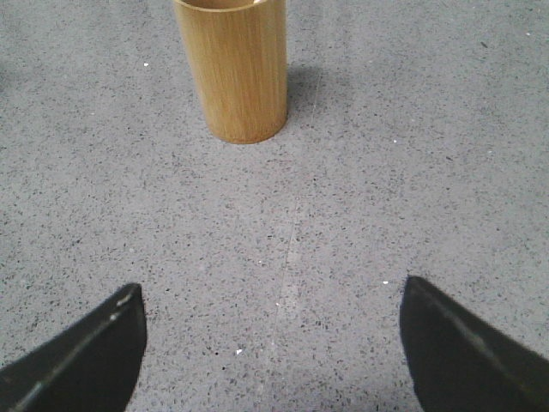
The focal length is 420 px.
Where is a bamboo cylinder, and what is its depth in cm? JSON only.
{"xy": [233, 38], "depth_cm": 29.7}
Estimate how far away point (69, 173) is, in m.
0.376
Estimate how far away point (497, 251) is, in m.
0.311
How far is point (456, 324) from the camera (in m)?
0.087
